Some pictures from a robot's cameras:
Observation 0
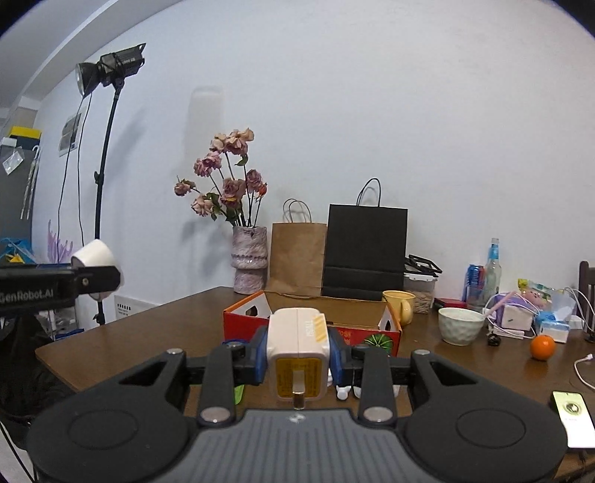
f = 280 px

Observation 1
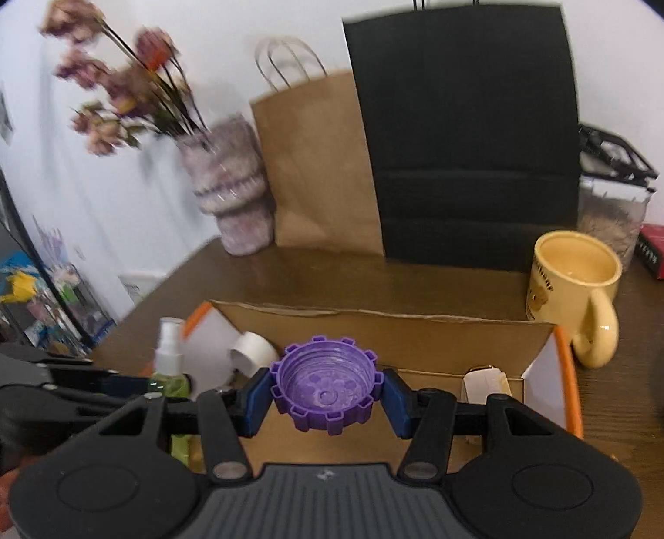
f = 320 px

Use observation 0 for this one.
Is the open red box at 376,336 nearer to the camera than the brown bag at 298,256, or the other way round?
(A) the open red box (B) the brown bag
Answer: A
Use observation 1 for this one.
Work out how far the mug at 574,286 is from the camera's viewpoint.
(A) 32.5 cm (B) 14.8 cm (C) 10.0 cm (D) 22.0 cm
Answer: D
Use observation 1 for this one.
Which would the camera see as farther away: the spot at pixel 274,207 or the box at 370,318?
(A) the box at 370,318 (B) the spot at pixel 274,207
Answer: B
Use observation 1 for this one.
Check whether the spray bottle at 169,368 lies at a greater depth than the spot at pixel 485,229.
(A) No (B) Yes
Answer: A
